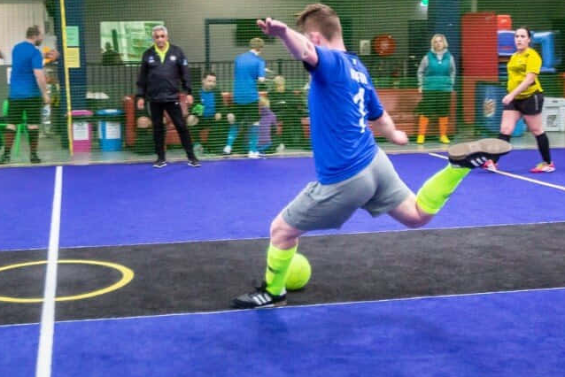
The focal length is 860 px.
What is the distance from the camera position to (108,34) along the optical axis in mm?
20303

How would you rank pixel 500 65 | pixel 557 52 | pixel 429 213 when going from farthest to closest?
1. pixel 557 52
2. pixel 500 65
3. pixel 429 213

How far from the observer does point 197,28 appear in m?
20.9

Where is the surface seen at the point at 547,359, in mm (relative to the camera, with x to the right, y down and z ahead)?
(1345, 869, 4480)

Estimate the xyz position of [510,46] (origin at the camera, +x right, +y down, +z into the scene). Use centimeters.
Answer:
(465, -292, 1775)

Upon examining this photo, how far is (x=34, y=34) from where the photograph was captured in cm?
1258

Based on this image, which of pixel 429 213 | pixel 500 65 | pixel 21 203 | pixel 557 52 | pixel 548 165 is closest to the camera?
pixel 429 213

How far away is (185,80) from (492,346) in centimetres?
872

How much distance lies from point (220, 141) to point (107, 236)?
23.8 ft

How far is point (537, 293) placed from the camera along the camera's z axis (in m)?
5.72

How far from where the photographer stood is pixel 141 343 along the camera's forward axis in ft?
15.6

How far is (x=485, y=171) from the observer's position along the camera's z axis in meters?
11.9

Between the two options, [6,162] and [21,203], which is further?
[6,162]

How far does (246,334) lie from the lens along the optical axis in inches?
194

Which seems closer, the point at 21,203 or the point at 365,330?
the point at 365,330

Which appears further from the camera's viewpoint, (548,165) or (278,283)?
(548,165)

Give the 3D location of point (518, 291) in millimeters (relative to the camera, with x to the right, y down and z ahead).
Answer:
(1548, 676, 5769)

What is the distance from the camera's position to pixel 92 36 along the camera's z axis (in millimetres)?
19991

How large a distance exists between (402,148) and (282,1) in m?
8.05

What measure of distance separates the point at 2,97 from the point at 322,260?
12.9 meters

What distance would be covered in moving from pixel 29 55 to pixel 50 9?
6.62 metres

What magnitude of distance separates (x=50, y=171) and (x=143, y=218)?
4444mm

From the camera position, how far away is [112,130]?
15.0m
